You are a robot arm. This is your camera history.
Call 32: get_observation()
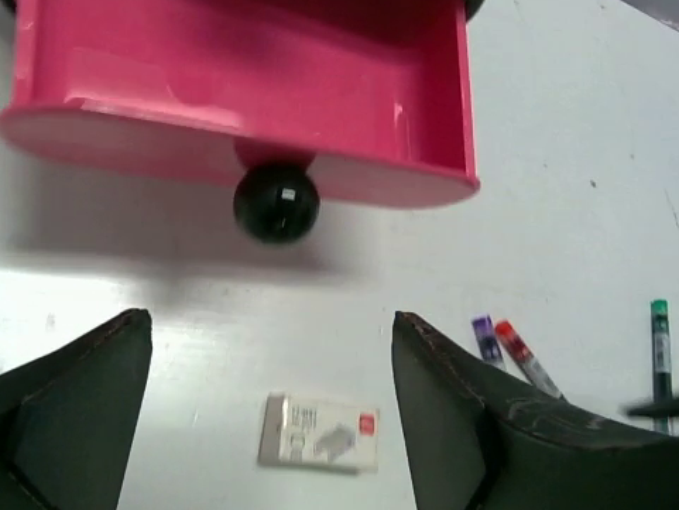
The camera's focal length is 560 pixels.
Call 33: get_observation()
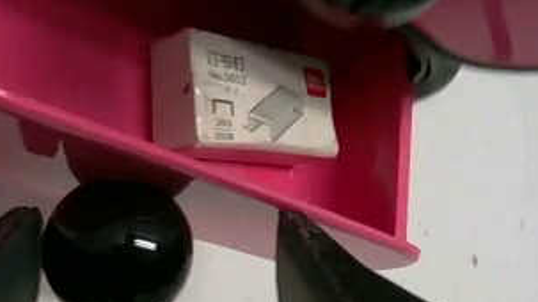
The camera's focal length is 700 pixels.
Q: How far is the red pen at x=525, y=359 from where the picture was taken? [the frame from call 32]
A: about 34.1 cm
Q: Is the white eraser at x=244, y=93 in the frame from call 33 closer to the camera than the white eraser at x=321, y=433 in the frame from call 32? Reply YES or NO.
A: YES
